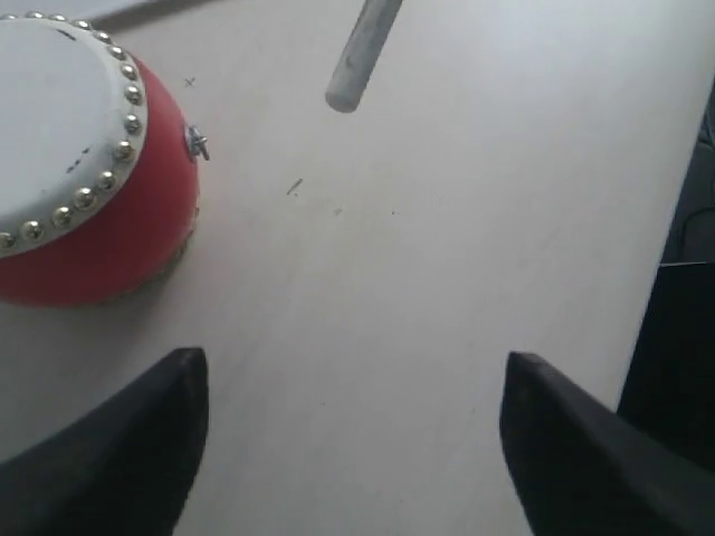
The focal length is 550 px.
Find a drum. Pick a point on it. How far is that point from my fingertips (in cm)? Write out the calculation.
Where the fingertips would meet: at (362, 389), depth: about 12.0 cm
Drum: at (101, 150), depth: about 23.0 cm
Forward = object depth - fingertip depth = 23.0 - 12.0 = 11.0 cm
Right of the fingertips: about -10.7 cm
Down from the fingertips: about -7.0 cm
Distance = sqrt(forward^2 + right^2 + down^2) = sqrt(11.0^2 + (-10.7)^2 + (-7.0)^2) = 16.9 cm
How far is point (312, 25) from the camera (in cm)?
38.2
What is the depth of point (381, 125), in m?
0.354
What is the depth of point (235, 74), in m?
0.369
